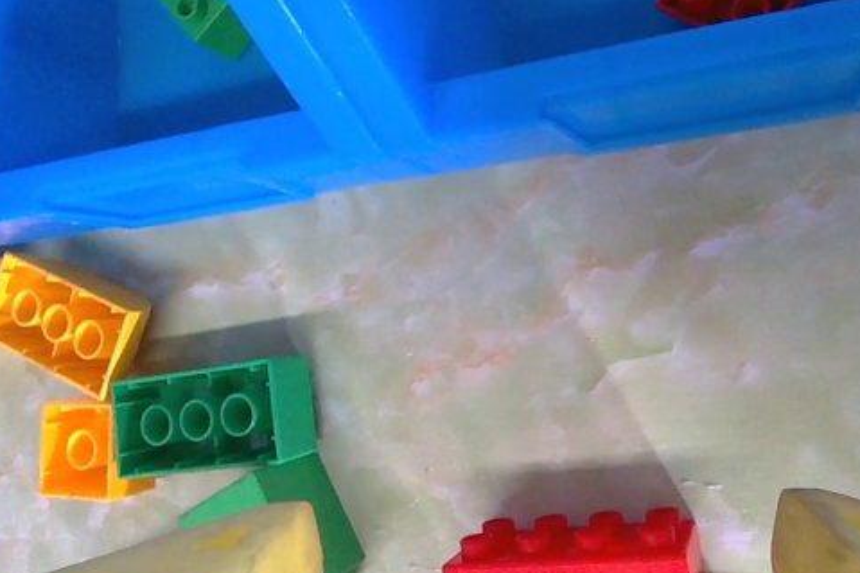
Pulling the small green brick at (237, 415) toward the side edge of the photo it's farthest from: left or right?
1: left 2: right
2: right
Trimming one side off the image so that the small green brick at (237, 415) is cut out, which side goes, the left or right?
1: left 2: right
1: left
